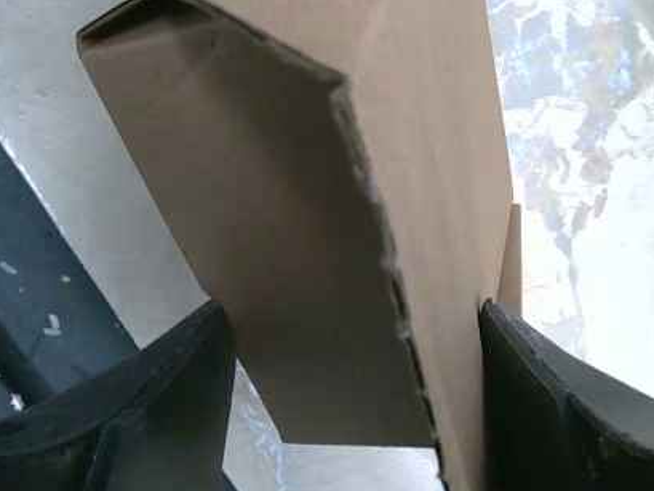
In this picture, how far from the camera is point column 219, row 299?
0.126m
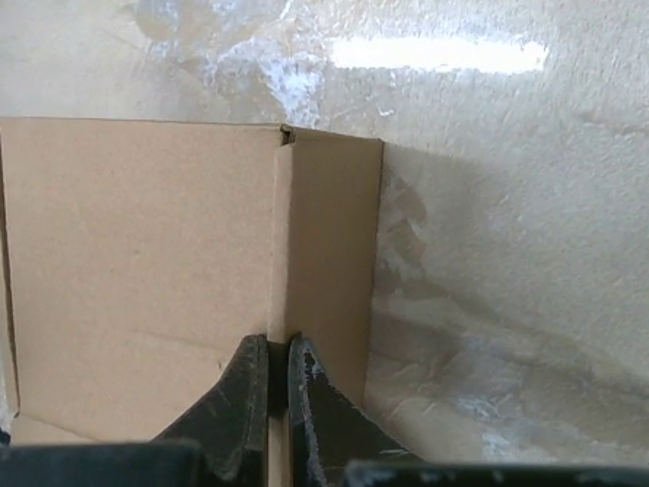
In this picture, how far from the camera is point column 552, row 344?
0.160m
